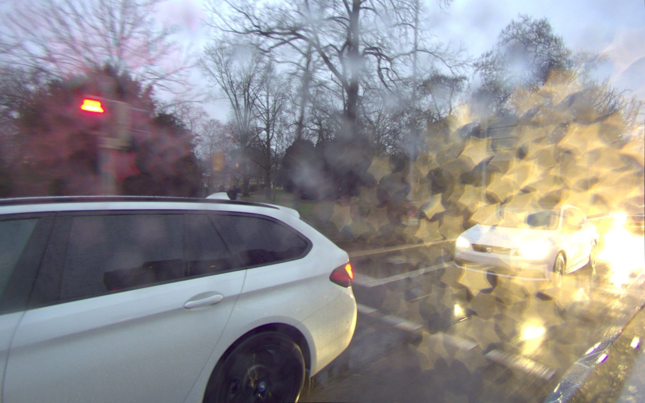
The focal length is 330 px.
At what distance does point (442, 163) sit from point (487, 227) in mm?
20308

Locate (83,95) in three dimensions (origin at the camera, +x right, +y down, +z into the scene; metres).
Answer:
(-3.90, -1.63, 5.55)

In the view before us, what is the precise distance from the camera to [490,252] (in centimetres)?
601

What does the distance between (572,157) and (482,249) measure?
3305cm

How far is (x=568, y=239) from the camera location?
6.02 meters

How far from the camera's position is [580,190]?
117 feet

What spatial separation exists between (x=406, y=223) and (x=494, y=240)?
245 inches

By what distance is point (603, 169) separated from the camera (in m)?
34.9

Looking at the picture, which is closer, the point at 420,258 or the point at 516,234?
the point at 516,234

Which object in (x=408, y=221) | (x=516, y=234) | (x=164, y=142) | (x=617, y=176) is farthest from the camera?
(x=617, y=176)

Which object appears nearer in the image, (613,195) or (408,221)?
(408,221)

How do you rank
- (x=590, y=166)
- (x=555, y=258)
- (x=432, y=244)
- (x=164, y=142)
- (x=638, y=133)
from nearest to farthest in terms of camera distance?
(x=555, y=258) → (x=432, y=244) → (x=164, y=142) → (x=590, y=166) → (x=638, y=133)

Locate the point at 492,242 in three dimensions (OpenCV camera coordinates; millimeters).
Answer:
(3156, 789, 6044)

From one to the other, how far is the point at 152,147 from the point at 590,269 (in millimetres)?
22634

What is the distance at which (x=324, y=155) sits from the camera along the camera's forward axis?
4941 cm

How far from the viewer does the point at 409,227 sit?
11896 millimetres

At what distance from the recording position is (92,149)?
23288 mm

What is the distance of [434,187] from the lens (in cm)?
1835

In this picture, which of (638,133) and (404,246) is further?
(638,133)

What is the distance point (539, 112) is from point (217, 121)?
60.7ft

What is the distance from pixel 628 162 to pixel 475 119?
1523 inches

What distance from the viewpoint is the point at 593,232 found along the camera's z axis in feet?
23.8

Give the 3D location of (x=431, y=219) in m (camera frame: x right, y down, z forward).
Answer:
(4.71, 0.89, 13.92)
